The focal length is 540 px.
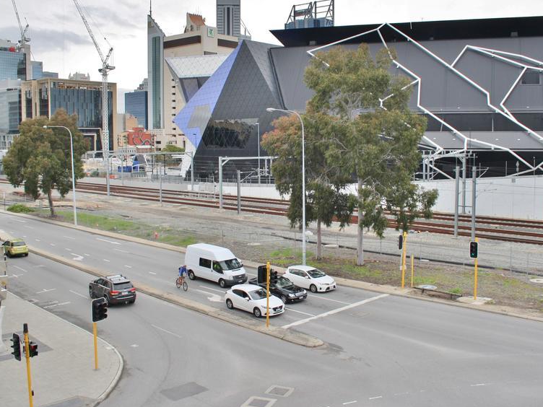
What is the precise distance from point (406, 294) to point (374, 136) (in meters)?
8.70

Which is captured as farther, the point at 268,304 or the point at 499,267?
the point at 499,267

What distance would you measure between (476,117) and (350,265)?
5235cm

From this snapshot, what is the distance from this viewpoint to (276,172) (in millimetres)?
32959

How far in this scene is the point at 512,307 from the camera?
23308mm

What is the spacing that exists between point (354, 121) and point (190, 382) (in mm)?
18269

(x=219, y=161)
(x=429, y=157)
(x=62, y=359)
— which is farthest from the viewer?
(x=219, y=161)

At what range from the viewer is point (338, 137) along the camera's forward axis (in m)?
30.5

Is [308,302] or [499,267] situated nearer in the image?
[308,302]

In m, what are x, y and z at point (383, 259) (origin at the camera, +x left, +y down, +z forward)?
(-7.35, 3.68, 35.22)

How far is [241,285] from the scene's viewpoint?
23900 mm

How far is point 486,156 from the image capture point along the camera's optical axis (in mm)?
69504

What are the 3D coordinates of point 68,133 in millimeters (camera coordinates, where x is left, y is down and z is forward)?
(22184, -7703, 58862)

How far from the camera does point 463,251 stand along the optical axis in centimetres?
3786

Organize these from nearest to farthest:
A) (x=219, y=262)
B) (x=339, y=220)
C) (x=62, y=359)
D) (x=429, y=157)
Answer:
(x=62, y=359) → (x=219, y=262) → (x=339, y=220) → (x=429, y=157)

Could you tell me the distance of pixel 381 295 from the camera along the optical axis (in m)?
26.0

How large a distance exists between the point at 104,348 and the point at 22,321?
217 inches

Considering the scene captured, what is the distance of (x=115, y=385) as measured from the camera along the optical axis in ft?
51.6

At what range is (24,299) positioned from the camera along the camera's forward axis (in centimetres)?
2622

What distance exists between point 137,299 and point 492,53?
2797 inches

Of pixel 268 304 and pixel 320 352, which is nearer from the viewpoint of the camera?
pixel 320 352

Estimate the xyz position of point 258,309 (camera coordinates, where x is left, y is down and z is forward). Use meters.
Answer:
(0.52, 4.38, 22.36)

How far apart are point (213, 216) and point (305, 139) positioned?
28832 millimetres
